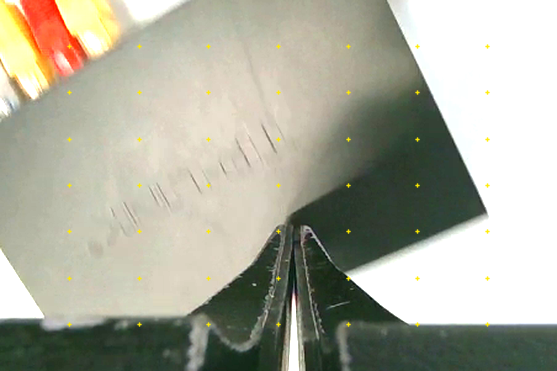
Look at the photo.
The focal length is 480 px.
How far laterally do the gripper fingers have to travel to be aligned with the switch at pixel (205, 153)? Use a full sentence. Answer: The lateral shift required before the jaws line up with the switch at pixel (205, 153) is 1.0 inches to the left.
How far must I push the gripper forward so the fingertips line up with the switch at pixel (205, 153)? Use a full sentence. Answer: Projected onto the approach axis, the distance from the fingertips to the switch at pixel (205, 153) comes to 0.7 inches.
